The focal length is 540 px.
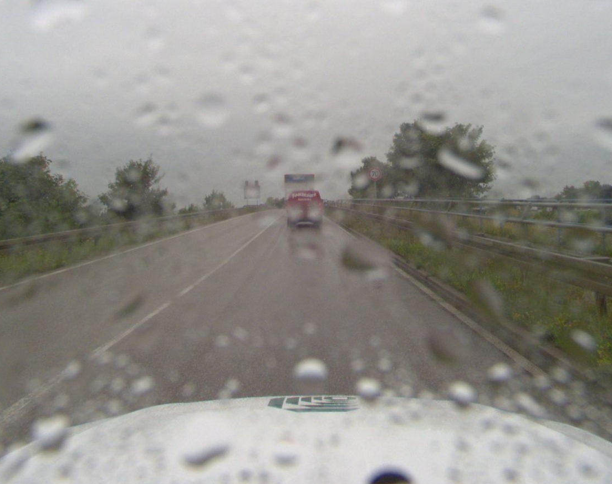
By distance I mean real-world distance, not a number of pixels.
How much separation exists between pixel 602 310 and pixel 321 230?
70.2 ft

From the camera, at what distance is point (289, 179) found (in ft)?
147

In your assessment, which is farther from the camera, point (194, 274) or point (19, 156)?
point (19, 156)

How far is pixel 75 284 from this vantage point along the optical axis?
10.2 metres

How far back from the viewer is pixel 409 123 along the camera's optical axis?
138ft

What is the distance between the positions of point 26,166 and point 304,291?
685 inches

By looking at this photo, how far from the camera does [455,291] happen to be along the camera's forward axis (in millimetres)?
8132

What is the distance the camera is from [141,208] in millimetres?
36896

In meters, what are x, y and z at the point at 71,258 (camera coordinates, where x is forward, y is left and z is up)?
(13.73, 5.94, -0.39)

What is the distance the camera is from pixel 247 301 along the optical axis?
803cm

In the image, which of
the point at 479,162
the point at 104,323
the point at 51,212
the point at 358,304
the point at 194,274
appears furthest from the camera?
the point at 479,162

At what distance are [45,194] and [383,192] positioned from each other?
142 feet

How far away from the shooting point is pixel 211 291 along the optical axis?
29.1 feet

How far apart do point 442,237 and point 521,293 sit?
4.07 metres

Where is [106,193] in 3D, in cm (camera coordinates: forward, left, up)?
(3711, 1380, 339)

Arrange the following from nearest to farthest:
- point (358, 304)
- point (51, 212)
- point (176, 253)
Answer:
1. point (358, 304)
2. point (176, 253)
3. point (51, 212)

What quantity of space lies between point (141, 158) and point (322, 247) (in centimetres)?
1727

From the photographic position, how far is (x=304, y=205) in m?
26.9

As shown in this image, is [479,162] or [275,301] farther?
[479,162]

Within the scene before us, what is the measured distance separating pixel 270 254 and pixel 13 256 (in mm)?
6208

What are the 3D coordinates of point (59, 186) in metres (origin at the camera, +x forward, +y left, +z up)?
(23.30, 10.72, 2.45)

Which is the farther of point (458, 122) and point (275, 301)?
point (458, 122)

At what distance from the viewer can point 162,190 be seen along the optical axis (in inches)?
1469
